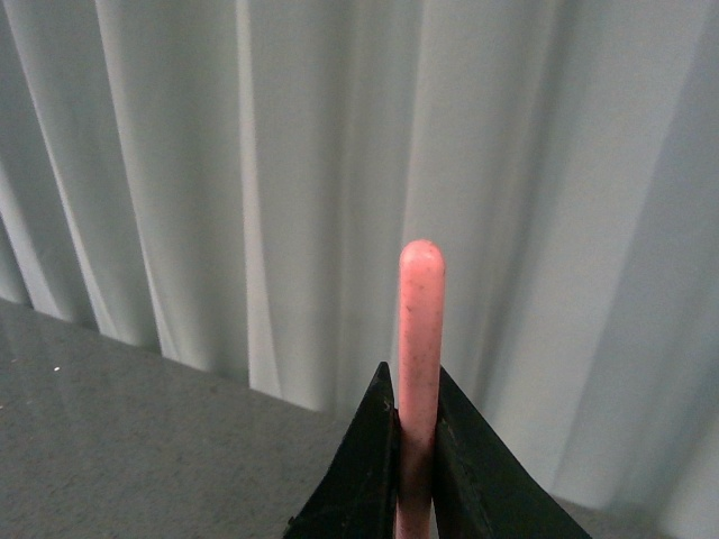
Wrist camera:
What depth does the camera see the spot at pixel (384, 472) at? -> 2.6 inches
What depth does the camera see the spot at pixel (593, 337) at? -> 15.1 inches
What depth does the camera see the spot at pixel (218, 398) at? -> 23.5 inches
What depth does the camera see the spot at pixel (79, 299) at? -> 27.4 inches
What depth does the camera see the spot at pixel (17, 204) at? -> 24.1 inches
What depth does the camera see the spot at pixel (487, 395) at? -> 20.0 inches
